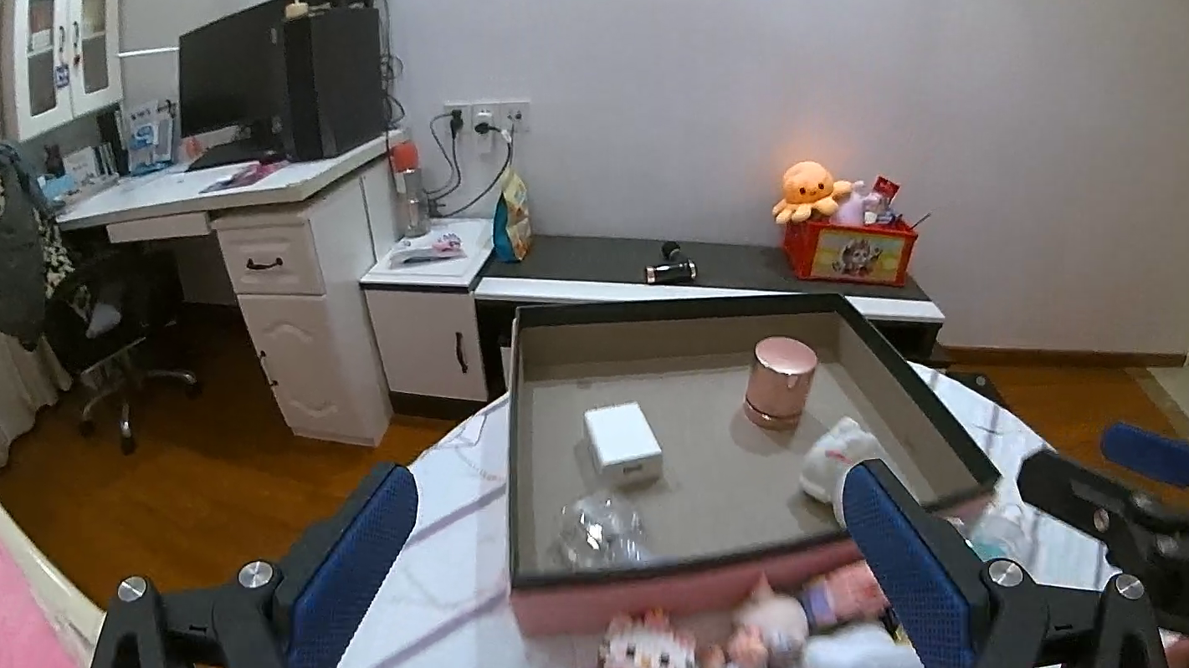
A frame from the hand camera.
**Is the white cube at (x=626, y=450) narrow enough to go between the gripper's fingers at their full opening of 20 mm?**
Nope.

**If the small doll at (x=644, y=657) is the reference, is the white cube at (x=626, y=450) farther from the camera or closer?**
Farther.

**As seen in the frame, should the white cube at (x=626, y=450) be carried up or down to reach the small doll?**
Down.

**From the rose-gold cup at (x=784, y=363) to the small doll at (x=644, y=657): what is the 3D move in camera-relative left/right, up/down and forward/back? Roughly is fine.**
Left: 101 mm; down: 120 mm; back: 149 mm.

